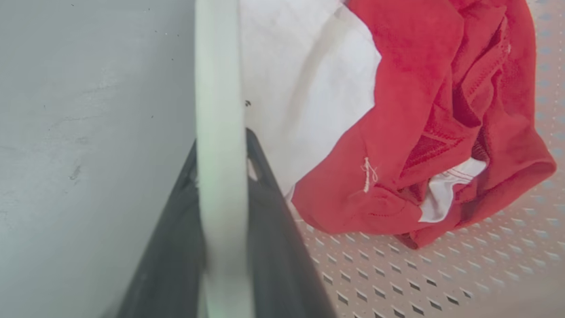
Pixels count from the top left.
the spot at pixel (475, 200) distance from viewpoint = 28.1cm
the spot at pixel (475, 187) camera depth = 28.1cm
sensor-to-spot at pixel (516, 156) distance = 27.4cm
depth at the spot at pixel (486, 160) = 27.4cm
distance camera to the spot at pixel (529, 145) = 27.4cm
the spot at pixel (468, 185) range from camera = 28.1cm
